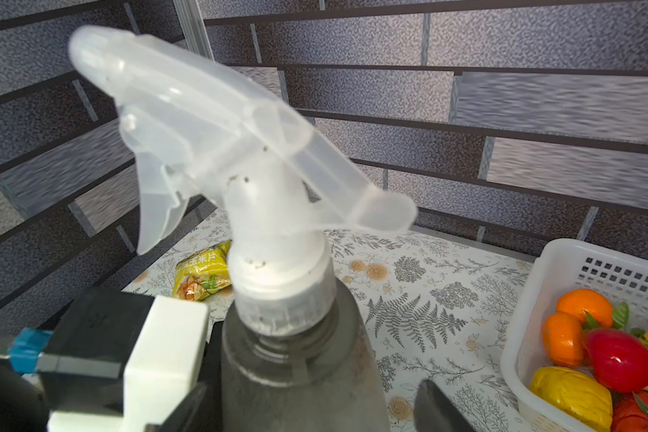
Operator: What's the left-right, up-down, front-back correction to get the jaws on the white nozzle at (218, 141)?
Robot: 2.2 centimeters to the left, 7.0 centimeters up, 0.9 centimeters forward.
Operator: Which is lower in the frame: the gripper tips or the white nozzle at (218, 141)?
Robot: The gripper tips.
